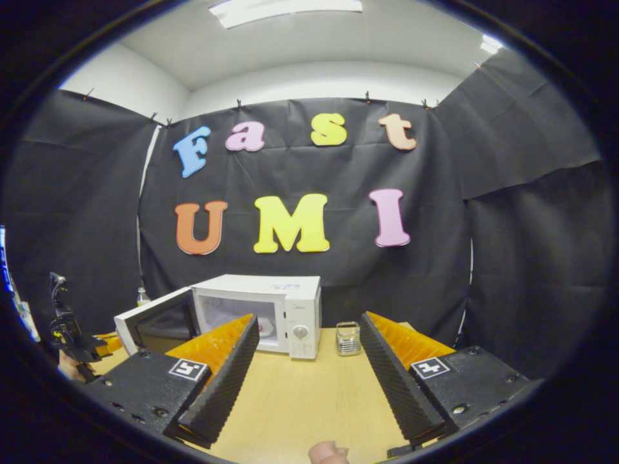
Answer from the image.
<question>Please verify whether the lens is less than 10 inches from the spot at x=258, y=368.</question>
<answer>No.</answer>
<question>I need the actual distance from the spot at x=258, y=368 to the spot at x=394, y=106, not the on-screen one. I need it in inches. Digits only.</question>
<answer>62.1</answer>
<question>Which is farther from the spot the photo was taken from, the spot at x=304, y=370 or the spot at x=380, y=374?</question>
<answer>spot at x=304, y=370</answer>
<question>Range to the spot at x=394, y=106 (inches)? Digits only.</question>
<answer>38.7</answer>
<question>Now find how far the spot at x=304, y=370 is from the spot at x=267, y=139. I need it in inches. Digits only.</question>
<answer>45.2</answer>
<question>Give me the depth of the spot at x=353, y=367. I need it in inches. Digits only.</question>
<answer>18.0</answer>
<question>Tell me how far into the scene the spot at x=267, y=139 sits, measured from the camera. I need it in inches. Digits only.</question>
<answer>38.9</answer>
